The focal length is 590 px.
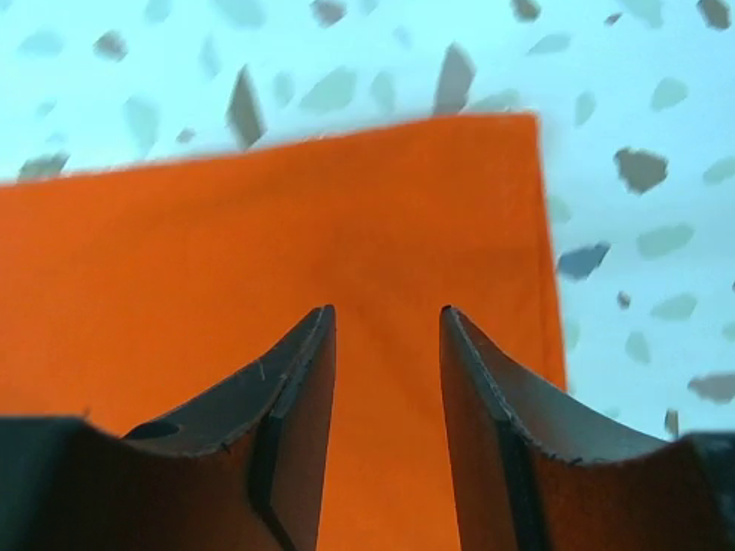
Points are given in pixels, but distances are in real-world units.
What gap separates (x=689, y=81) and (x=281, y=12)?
0.14 metres

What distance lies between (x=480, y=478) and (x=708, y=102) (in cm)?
17.8

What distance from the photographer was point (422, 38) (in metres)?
0.20

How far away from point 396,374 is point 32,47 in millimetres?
178

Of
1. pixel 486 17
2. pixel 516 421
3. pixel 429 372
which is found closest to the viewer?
pixel 516 421

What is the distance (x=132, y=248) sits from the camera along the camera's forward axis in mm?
221

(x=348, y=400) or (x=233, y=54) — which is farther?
(x=348, y=400)

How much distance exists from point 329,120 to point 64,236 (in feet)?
0.35

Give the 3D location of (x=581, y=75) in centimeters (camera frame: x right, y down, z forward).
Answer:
(7.5, -7.0, 20.0)

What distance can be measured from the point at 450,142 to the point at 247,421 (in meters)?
0.15

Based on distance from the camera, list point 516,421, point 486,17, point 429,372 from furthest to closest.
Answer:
point 429,372
point 486,17
point 516,421

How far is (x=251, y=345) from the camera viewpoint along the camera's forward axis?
226 millimetres

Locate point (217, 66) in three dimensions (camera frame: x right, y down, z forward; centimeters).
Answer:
(-5.3, -7.4, 20.8)

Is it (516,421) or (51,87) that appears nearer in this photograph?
(516,421)

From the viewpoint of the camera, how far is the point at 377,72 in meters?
0.20

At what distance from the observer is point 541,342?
0.22 m

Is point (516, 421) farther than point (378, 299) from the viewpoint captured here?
No

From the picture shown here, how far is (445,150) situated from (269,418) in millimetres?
148

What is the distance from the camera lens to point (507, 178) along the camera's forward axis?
208 mm

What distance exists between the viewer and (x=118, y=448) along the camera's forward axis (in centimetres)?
4.1

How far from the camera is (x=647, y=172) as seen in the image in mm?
205

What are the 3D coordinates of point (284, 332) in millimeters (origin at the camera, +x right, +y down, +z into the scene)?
(-31, 21, 225)

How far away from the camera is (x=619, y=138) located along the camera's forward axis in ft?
0.67
